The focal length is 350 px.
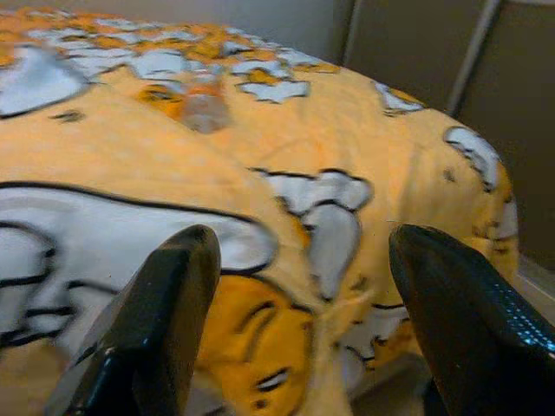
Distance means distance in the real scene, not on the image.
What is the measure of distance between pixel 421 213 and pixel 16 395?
477mm

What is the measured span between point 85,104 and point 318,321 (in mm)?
305

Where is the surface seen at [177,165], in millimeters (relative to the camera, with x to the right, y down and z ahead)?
(-89, -36, 315)

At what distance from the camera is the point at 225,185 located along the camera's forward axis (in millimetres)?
315

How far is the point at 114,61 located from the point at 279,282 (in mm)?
605

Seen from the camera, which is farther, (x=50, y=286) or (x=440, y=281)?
(x=50, y=286)

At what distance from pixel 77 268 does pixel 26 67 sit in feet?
0.789

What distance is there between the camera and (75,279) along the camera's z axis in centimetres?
27.0

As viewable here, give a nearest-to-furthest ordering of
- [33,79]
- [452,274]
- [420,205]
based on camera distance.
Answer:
[452,274] < [33,79] < [420,205]

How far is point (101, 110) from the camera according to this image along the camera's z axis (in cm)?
34.5

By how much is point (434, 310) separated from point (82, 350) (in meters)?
0.072

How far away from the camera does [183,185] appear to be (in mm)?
303

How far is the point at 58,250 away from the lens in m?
0.268

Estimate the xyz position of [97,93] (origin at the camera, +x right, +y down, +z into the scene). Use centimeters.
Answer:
(-19.0, -11.9, 37.2)

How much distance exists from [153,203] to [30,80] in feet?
0.664

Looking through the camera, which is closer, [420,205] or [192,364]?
[192,364]

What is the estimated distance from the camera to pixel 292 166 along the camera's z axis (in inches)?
16.56

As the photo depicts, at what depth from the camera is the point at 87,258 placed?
0.271 meters

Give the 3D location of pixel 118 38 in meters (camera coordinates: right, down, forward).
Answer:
(-0.406, -0.428, 0.899)

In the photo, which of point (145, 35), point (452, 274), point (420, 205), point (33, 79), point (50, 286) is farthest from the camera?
point (145, 35)

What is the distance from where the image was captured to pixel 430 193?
494mm

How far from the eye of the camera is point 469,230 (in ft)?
1.851

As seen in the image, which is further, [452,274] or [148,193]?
[148,193]
